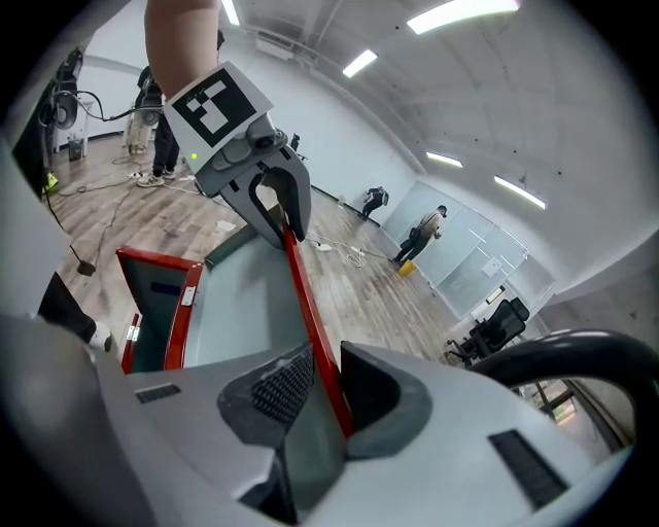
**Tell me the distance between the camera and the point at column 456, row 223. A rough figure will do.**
About 361 centimetres.

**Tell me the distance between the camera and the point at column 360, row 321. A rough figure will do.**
About 121 centimetres.

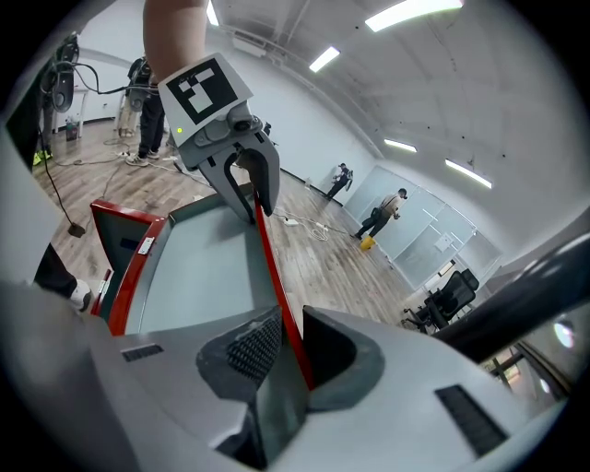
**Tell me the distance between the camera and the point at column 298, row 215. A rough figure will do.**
About 215 centimetres.

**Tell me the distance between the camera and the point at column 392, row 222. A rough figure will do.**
About 397 centimetres.

